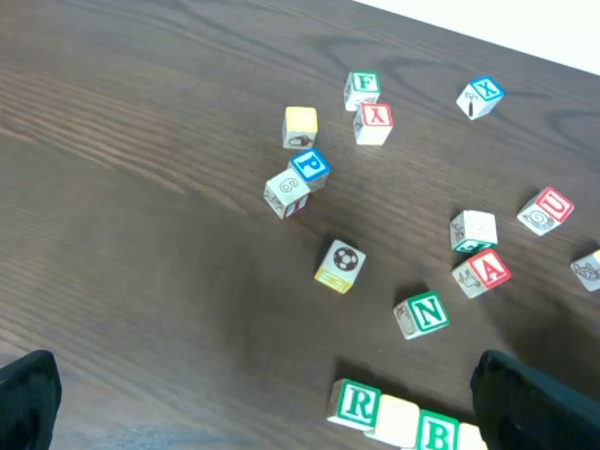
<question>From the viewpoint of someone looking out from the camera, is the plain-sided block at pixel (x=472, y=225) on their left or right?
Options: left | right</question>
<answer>right</answer>
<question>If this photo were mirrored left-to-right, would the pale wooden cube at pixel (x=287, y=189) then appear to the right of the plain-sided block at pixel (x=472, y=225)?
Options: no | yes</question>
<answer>yes</answer>
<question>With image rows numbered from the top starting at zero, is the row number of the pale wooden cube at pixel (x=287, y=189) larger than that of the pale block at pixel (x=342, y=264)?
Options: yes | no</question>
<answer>no</answer>
